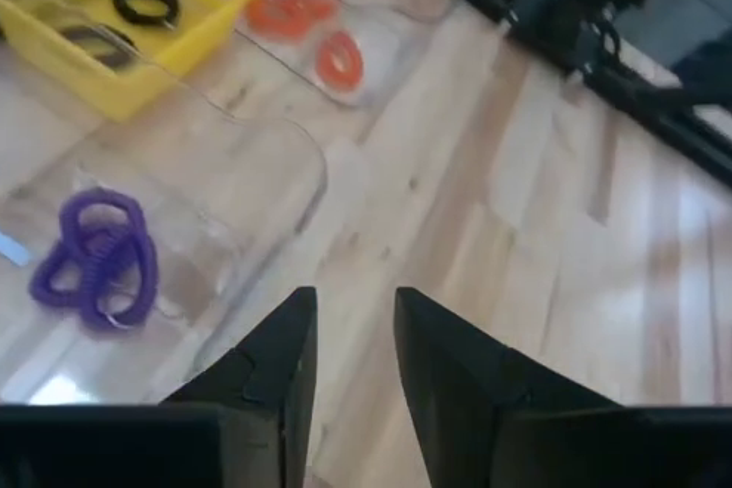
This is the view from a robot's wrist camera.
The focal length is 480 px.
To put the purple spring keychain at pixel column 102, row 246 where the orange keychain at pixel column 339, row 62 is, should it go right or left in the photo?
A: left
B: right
B
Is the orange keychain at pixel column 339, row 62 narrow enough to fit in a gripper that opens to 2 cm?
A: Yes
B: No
B
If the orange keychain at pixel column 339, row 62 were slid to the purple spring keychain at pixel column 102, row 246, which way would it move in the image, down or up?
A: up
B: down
B
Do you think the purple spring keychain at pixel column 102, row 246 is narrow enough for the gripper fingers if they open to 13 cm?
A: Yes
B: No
A
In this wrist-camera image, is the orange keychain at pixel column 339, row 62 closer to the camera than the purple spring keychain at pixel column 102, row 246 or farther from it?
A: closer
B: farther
B
